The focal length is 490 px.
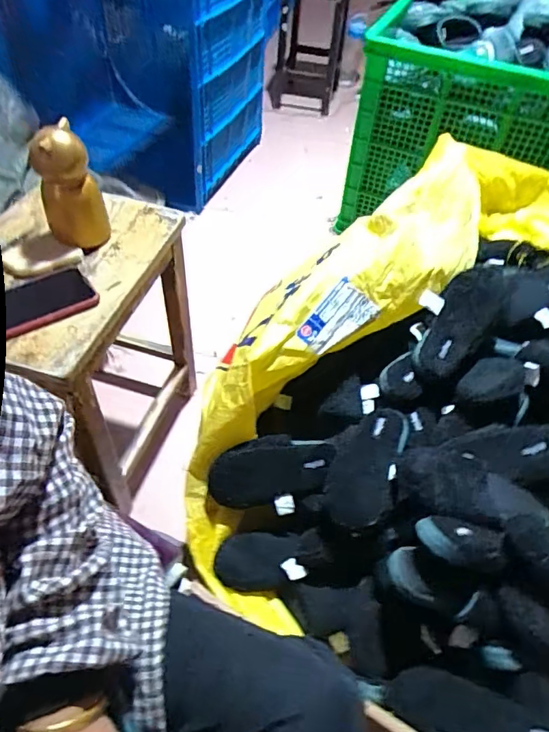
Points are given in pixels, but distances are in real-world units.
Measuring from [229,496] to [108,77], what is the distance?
6.155 ft

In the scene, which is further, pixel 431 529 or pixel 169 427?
pixel 169 427

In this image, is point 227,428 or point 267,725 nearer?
point 267,725

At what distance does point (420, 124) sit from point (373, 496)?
97.8cm

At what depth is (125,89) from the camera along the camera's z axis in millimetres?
1992

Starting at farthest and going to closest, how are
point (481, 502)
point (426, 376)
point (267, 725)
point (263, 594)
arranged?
point (426, 376) > point (263, 594) > point (481, 502) > point (267, 725)

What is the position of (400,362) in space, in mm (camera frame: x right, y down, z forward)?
(227, -7, 888)

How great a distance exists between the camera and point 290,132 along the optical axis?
2.00 m

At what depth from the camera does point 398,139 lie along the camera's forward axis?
4.233ft

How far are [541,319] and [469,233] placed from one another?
0.732 feet

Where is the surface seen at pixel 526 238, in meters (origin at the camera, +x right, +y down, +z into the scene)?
(0.541, -0.274, 1.059)

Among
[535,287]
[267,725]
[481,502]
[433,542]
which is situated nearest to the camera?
[267,725]

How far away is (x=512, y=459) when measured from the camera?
75.6 cm

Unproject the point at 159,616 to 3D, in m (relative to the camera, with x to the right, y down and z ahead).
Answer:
(-0.105, 0.228, 0.449)

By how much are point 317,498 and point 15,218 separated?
0.64 metres

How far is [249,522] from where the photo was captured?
0.81 m

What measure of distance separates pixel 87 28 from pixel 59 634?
2.24 m

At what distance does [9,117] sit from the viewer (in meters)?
1.41

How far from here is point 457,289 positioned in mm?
876

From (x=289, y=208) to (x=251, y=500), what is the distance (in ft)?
3.74

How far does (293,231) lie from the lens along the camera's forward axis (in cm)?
160.8

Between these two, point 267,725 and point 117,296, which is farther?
point 117,296

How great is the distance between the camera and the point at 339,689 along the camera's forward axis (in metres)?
0.41
